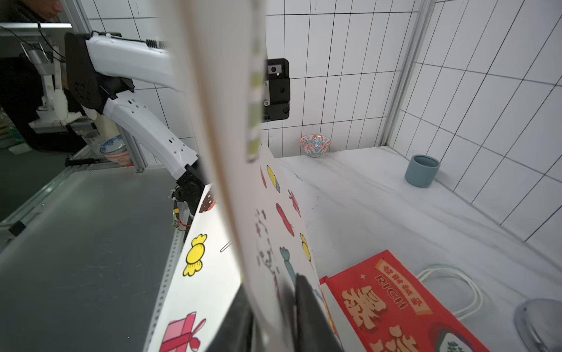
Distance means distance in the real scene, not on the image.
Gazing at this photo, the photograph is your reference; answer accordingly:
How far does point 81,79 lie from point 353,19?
71.6 centimetres

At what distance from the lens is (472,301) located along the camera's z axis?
1.171 ft

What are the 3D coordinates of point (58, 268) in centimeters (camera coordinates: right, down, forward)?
(-46.4, 18.6, 42.3)

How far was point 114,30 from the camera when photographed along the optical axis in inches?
20.74

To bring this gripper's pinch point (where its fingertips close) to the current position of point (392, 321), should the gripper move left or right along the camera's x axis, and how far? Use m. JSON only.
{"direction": "right", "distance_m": 0.199}

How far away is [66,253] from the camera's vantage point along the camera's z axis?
0.45m

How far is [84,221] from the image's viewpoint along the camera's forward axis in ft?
1.74

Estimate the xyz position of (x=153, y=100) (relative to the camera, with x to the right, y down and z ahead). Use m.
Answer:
(-0.392, -0.230, 0.647)

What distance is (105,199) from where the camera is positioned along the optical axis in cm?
59.7

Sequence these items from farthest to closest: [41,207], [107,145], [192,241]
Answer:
[107,145], [41,207], [192,241]

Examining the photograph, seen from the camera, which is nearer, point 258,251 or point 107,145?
point 258,251

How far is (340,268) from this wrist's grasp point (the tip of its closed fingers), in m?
0.37

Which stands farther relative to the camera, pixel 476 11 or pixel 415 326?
pixel 476 11

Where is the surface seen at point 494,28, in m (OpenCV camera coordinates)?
(0.544, -0.336, 0.481)

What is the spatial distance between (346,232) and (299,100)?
1.527ft

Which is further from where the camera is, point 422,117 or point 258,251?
point 422,117

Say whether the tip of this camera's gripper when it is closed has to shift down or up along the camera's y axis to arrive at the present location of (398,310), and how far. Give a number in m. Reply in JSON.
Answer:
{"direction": "down", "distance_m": 0.167}

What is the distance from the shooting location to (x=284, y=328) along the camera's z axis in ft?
0.23

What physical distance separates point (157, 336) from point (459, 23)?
878 mm

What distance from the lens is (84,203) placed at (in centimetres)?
58.6

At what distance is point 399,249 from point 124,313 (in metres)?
0.57

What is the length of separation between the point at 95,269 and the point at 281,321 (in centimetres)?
53.6

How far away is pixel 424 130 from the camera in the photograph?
68.7 centimetres

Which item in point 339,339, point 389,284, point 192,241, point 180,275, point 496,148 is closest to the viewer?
point 180,275

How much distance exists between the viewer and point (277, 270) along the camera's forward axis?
0.09 metres

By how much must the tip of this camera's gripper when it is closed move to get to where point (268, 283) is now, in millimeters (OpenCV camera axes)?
(-2, -11, -17)

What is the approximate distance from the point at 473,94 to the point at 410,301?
55.0 centimetres
